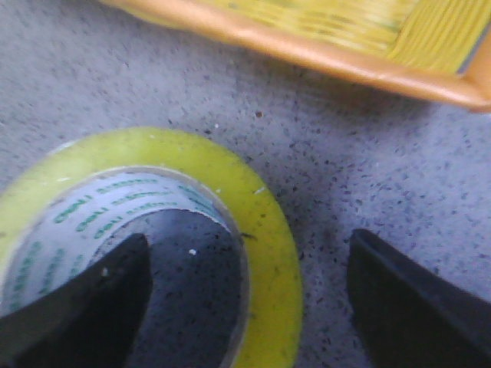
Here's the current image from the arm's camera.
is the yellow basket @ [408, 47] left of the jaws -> Nope.
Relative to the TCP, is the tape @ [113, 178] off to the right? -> Nope.
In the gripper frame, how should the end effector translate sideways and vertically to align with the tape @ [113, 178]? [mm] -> Left by 44 mm, up by 24 mm.
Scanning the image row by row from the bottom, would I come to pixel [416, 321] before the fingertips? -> Yep.
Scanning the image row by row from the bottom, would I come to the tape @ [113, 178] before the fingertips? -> Nope.
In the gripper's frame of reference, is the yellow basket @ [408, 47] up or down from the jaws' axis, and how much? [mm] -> Up by 63 mm.
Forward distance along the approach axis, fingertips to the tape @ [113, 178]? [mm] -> 21 mm.
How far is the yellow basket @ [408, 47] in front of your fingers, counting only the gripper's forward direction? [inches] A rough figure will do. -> 3 in.
